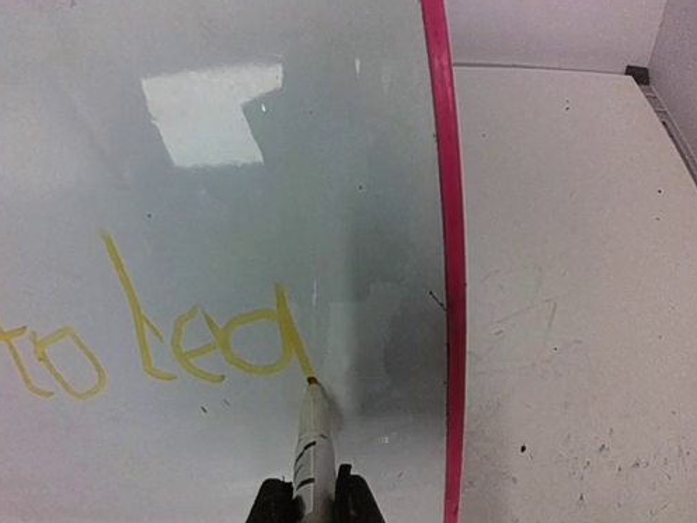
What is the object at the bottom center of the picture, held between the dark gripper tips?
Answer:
It is a white marker with its tip against the board.
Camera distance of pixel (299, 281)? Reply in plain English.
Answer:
Close to 13.7 cm.
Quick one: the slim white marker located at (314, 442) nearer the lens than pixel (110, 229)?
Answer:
Yes
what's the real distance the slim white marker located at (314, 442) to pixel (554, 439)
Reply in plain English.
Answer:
roughly 20.7 cm
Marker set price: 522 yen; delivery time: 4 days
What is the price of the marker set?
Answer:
522 yen
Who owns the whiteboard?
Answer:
The photo can't show that.
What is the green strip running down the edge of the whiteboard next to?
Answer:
The strip is pink rather than green, and it runs between the board and a white surface on the right.
